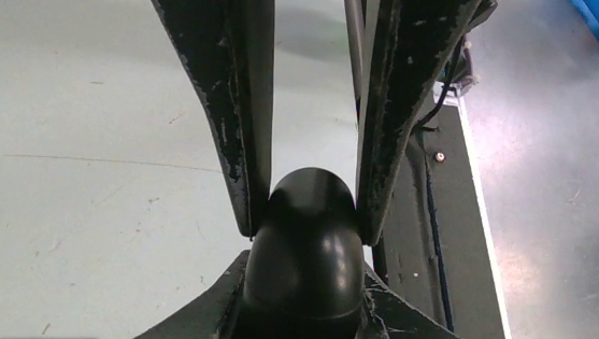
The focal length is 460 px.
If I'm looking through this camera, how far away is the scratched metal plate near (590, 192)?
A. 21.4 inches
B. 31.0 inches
A
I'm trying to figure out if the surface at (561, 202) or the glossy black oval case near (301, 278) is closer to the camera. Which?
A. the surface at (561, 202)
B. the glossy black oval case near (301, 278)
B
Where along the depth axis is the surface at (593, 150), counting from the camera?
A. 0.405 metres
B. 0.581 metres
B
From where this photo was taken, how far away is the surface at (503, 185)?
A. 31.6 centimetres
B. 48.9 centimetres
B
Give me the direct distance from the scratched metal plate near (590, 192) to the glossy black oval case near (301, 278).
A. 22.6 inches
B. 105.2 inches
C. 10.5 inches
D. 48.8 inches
A
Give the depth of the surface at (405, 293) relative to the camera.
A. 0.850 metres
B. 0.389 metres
B
